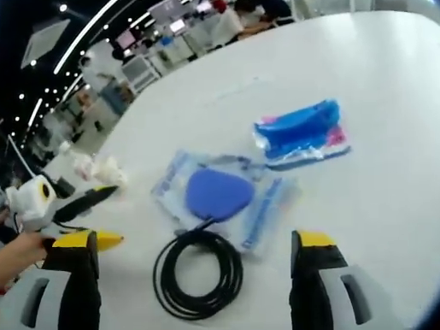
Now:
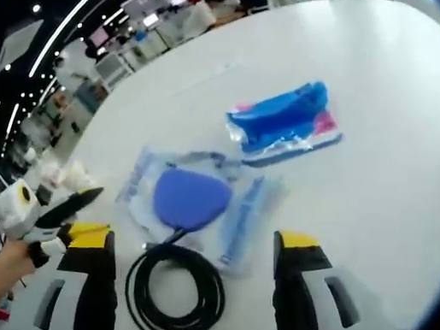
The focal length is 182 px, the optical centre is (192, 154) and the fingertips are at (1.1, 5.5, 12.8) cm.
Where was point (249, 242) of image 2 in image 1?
[267, 230]
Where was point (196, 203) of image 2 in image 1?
[224, 198]
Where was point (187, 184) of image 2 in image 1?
[216, 182]
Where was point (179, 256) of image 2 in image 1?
[208, 240]
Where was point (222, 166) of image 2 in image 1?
[248, 168]
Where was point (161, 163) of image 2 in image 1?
[194, 163]
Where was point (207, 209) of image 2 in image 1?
[232, 203]
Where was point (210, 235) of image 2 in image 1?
[235, 225]
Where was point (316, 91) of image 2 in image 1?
[330, 109]
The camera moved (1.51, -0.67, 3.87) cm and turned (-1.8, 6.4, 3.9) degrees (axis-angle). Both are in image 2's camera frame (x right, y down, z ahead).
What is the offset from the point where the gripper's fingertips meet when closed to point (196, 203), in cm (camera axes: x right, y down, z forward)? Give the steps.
In image 1: (224, 198)
Lens distortion: small
Without the rotation = (224, 198) rotated by (1.8, -6.4, -3.9) degrees = (206, 190)
Disparity in y = 190 - 203 = -13 px
Pixels from centre = 190 - 154 = 36 px
Depth = (focal length * move down - pixels from centre * move ahead) / disparity = (182 * (-0.67) - 36 * 3.87) / (-13) = (-121.94 - 139.32) / (-13) = -261.26 / (-13) = 20.1 cm
Right of the camera: about 0.4 cm
Down from the camera: about 5.6 cm
From the fingertips = (right, down, depth) - fingertips = (0.4, 5.6, 20.1) - (1.1, 5.5, 12.8) = (-0.7, 0.1, 7.3) cm
Is that point where the fingertips would close? no
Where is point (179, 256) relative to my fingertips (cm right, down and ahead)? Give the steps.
In image 1: (208, 240)
Lens distortion: too large to triangulate
Depth: about 15.4 cm
Right of the camera: about -1.2 cm
Down from the camera: about 9.7 cm
From the fingertips = (right, down, depth) - fingertips = (-1.2, 9.7, 15.4) - (1.1, 5.5, 12.8) = (-2.3, 4.2, 2.6) cm
Is that point where the fingertips would close? no
